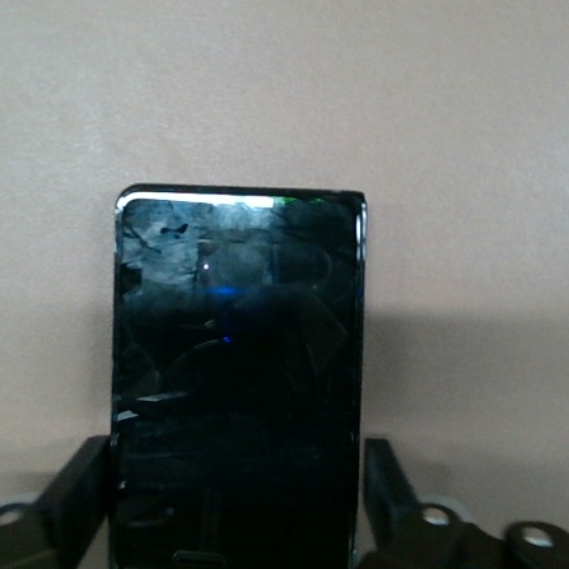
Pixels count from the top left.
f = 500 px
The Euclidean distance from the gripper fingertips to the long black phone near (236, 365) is 52 mm.
